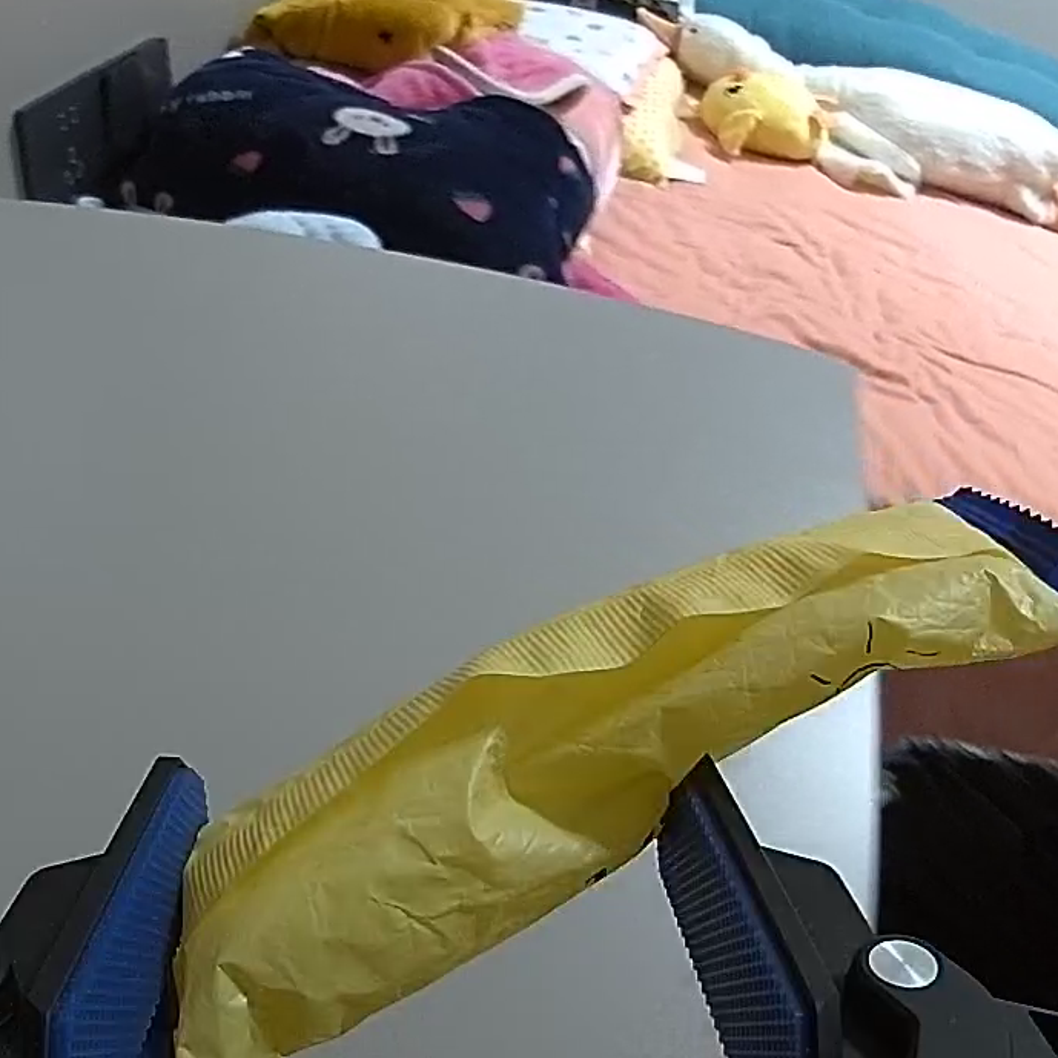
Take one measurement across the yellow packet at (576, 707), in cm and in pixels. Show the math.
Actual size: about 2.8 cm
Edges: (534, 630), (648, 841)
Size in the image = sqrt((648 - 534)^2 + (841 - 630)^2) = 240 px
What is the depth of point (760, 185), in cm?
122.6
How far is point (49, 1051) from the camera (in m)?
0.07
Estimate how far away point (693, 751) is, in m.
0.10
